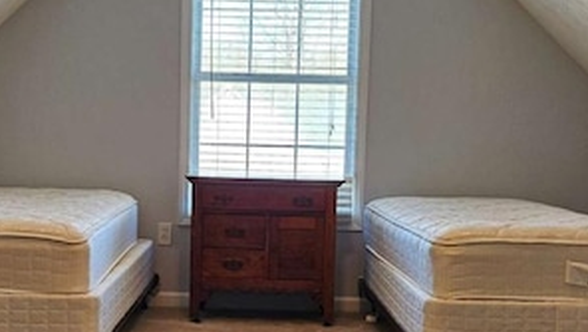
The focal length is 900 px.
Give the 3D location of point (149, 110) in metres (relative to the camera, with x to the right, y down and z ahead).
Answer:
(-0.74, -0.28, 4.59)

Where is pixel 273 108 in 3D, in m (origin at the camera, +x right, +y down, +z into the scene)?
(-0.11, -0.29, 4.66)

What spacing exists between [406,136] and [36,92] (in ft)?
6.23

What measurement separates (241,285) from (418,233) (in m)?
1.17

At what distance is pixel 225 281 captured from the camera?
4.16 metres

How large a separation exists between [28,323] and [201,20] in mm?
2157

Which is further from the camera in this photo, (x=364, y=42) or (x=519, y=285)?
(x=364, y=42)

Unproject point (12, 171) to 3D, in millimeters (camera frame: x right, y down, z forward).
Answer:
(-1448, 30, 4566)

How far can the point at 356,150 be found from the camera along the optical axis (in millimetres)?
4648

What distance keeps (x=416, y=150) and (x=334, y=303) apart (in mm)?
888

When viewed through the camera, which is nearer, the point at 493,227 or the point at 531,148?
the point at 493,227

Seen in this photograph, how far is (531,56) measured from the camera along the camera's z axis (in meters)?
4.68

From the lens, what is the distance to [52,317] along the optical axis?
2.93 m

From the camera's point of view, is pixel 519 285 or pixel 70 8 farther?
pixel 70 8

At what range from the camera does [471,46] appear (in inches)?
184

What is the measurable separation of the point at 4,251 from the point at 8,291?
13 cm

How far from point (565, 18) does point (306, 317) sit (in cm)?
185

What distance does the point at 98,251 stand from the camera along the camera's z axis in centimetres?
320

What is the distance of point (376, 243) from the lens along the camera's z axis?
13.6 ft

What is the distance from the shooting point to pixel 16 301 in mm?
2922

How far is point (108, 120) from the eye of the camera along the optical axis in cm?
459
